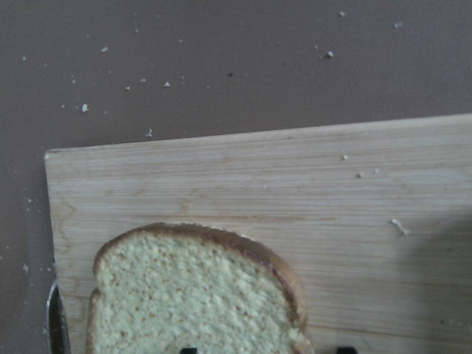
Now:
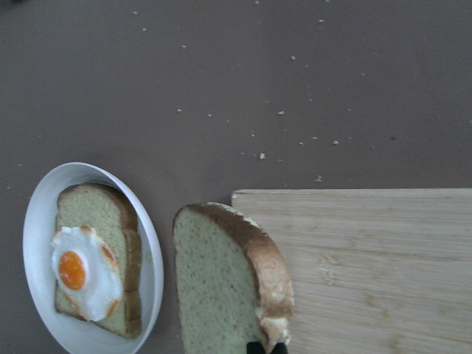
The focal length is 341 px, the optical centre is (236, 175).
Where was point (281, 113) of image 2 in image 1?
[104, 50]
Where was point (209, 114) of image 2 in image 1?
[24, 57]
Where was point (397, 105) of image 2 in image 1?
[232, 30]
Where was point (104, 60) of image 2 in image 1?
out of view
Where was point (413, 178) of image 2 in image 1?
[253, 121]
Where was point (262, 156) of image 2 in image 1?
[84, 108]
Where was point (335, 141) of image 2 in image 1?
[167, 83]
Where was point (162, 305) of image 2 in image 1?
out of view
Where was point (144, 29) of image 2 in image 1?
out of view
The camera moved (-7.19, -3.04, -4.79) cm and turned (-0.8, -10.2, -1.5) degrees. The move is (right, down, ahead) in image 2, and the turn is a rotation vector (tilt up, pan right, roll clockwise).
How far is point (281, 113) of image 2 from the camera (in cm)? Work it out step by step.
In image 1: (104, 50)
Lens distortion: small
Without the rotation = (104, 50) rotated by (0.8, 10.2, 1.5) degrees = (173, 48)
Parallax in x = 173 - 281 = -108 px
Pixels from centre = 173 - 236 = -63 px
Depth = (focal length * move right - pixels from centre * move ahead) / parallax = (341 * (-7.19) - (-63) * (-4.79)) / (-108) = (-2451.79 - 301.77) / (-108) = -2753.56 / (-108) = 25.5 cm
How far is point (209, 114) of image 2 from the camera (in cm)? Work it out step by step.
In image 1: (24, 57)
Lens distortion: small
Without the rotation = (24, 57) rotated by (0.8, 10.2, 1.5) degrees = (103, 58)
Parallax in x = 103 - 209 = -106 px
Pixels from centre = 103 - 236 = -133 px
Depth = (focal length * move right - pixels from centre * move ahead) / parallax = (341 * (-7.19) - (-133) * (-4.79)) / (-106) = (-2451.79 - 637.07) / (-106) = -3088.86 / (-106) = 29.1 cm
